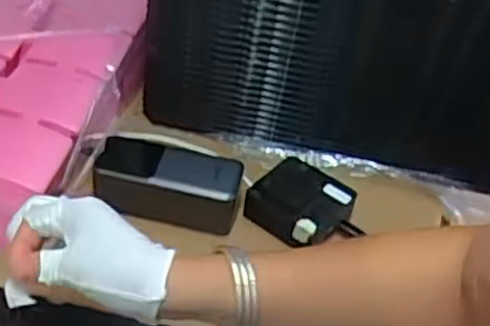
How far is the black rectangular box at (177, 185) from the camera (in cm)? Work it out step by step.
Edge pixels: (92, 168), (239, 201)
Physical size ≈ 14.0 cm
Apparent size = √((239 − 92)² + (201 − 168)²) = 151 px
Focal length ≈ 690 px
Distance = focal length × physical size / apparent size = 690 × 14.0 / 151 = 64.0 cm
